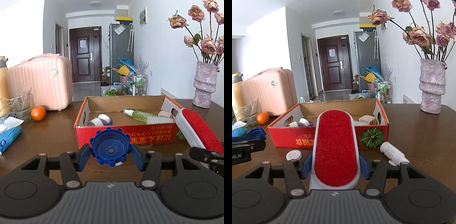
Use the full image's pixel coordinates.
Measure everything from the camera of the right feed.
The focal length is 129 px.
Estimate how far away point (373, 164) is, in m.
0.094
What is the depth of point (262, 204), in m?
0.042
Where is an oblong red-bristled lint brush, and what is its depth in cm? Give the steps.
Position in the image: (336, 148)
Endpoints: (313, 148), (358, 153)
Apparent size = √((358 − 313)² + (153 − 148)²) = 45 px
Actual size ≈ 4.9 cm
Distance = focal length × actual size / apparent size = 129 × 4.9 / 45 = 14.0 cm
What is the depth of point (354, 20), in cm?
332.5
